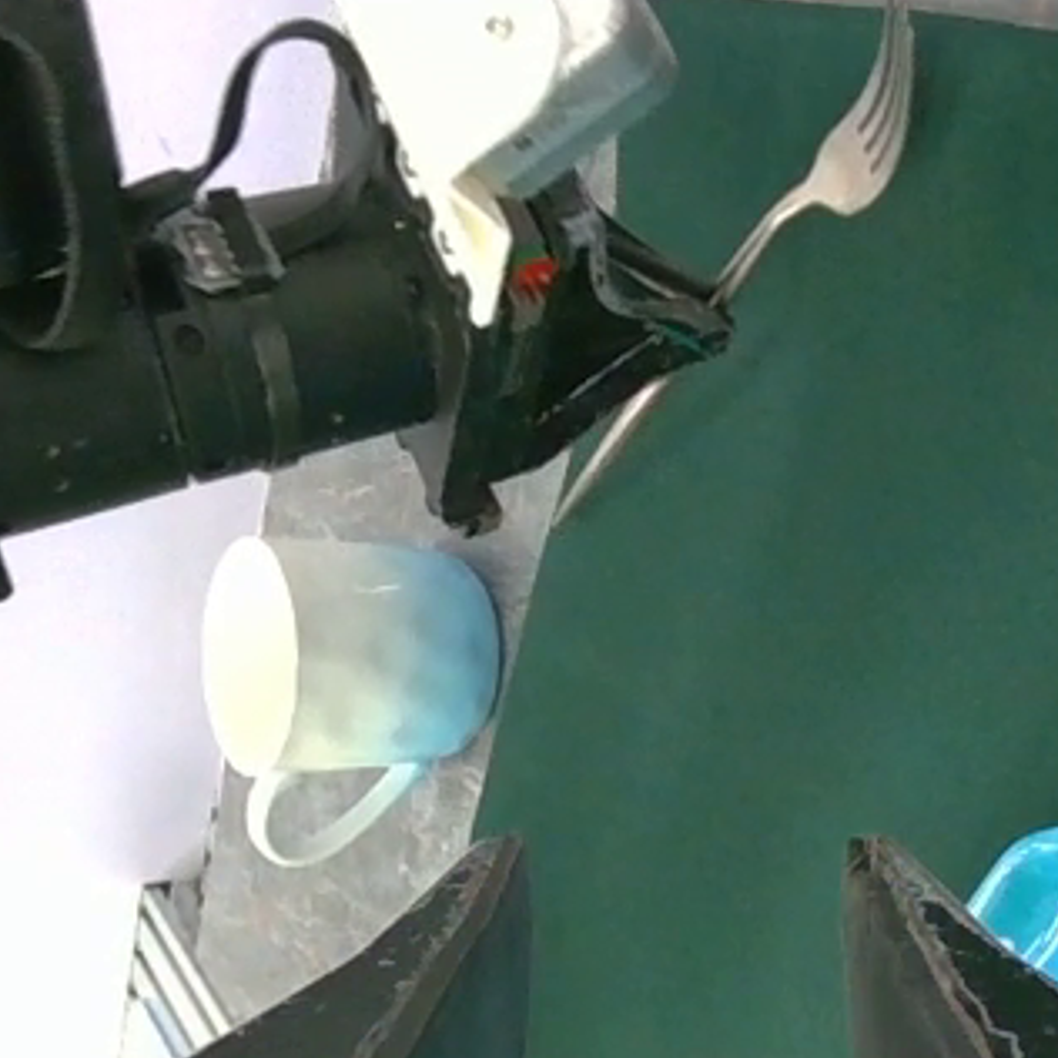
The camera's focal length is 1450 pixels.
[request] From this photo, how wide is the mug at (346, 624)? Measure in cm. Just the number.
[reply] 11.3
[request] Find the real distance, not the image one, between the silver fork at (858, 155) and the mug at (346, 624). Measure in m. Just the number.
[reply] 0.246
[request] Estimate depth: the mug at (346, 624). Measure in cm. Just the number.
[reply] 52.2
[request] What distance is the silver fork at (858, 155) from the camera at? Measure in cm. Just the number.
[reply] 39.0
